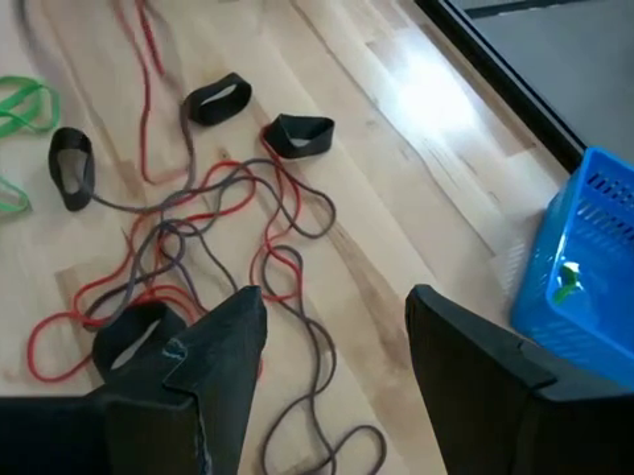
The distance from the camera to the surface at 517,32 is 80.0 in.
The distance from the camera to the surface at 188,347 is 2.8 in.
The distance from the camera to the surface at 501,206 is 13.6 in.
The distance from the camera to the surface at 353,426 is 9.5 in.
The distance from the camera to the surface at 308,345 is 10.1 in.
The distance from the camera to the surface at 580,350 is 10.3 in.
